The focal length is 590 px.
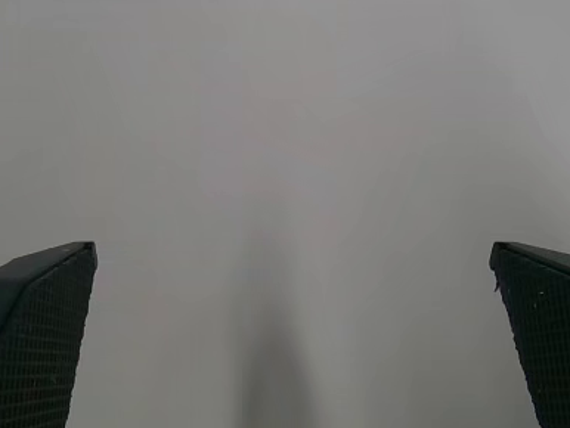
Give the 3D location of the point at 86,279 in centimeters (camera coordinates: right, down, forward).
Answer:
(-3.3, 1.1, 9.6)

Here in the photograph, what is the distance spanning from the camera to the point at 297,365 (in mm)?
159

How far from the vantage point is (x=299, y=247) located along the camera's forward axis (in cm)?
18.5

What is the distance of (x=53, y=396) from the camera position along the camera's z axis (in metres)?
0.078

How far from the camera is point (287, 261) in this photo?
182mm

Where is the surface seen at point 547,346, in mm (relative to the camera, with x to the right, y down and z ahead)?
(38, 19, 87)

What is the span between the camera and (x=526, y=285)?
0.305ft

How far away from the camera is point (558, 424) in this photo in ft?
0.275

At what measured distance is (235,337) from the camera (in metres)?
0.167

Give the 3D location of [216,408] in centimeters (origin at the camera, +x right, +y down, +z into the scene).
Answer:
(-1.8, 5.1, 15.3)

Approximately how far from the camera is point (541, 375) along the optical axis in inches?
3.49

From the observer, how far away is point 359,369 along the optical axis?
0.155m
